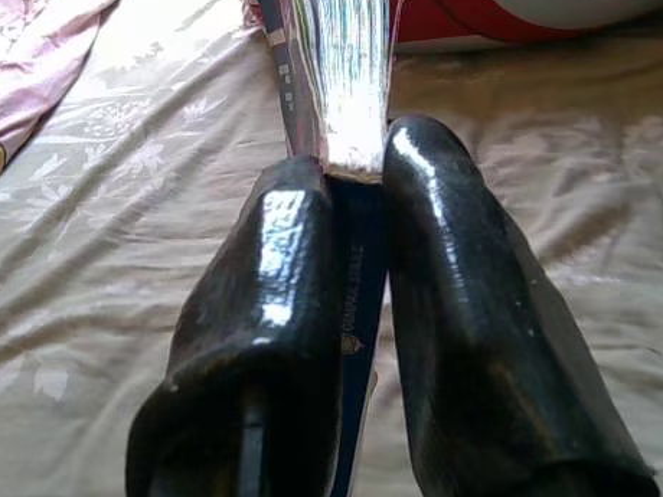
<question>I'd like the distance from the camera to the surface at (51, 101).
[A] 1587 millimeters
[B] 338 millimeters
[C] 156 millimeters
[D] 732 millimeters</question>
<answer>[D] 732 millimeters</answer>
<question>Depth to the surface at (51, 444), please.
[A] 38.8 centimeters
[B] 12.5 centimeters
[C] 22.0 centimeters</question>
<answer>[A] 38.8 centimeters</answer>
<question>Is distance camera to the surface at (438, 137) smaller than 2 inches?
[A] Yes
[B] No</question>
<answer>[B] No</answer>
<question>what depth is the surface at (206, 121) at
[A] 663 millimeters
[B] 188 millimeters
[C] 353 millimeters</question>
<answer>[A] 663 millimeters</answer>
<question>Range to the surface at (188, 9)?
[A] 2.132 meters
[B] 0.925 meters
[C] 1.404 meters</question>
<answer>[B] 0.925 meters</answer>
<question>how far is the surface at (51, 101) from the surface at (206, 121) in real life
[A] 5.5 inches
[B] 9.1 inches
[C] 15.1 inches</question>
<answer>[B] 9.1 inches</answer>
